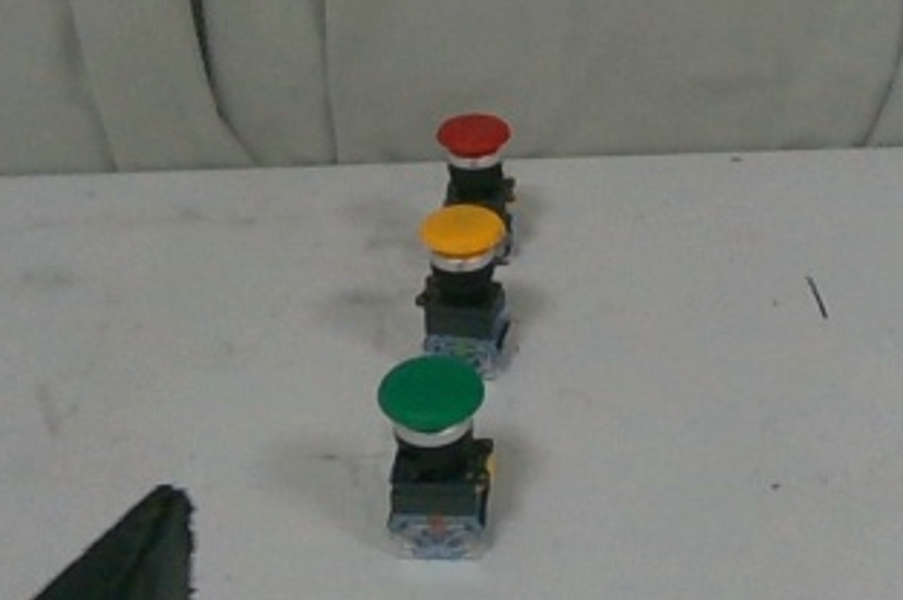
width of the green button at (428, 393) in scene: 4cm
